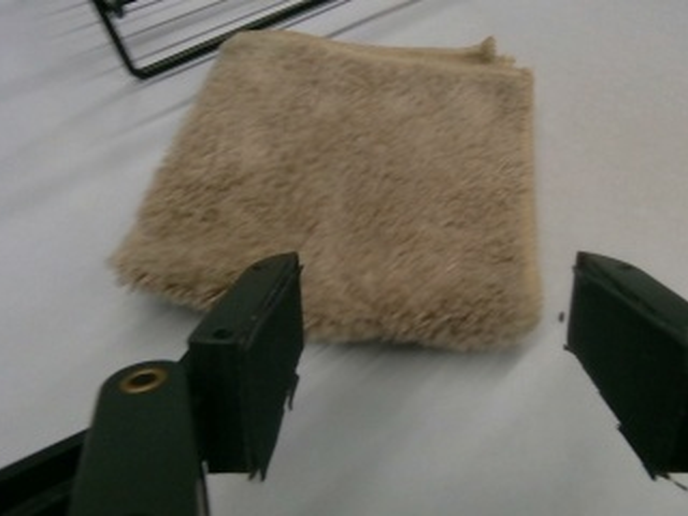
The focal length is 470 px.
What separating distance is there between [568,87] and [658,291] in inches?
6.60

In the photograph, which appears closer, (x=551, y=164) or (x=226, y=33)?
(x=551, y=164)

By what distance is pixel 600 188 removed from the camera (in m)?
0.18

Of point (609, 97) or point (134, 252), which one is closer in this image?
point (134, 252)

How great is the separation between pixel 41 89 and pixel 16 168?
0.04m

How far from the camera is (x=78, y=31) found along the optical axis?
0.760 ft

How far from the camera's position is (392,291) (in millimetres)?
140

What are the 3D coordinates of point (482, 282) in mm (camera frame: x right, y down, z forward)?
(43, 8, 140)

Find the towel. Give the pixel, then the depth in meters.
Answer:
[362,194], 0.158 meters

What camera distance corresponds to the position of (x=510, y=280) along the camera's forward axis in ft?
0.46

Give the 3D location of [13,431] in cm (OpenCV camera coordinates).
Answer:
(-9.1, 4.8, 13.7)

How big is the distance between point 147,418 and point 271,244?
91 millimetres

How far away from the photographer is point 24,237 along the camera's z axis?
0.17 m

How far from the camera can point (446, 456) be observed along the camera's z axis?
0.13m

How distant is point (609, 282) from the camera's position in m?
0.08

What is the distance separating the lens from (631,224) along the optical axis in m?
0.17

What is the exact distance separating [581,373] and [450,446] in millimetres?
49

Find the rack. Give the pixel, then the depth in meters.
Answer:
(198, 33), 0.231 meters

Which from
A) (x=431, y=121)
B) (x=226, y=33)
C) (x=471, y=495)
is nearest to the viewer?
(x=471, y=495)
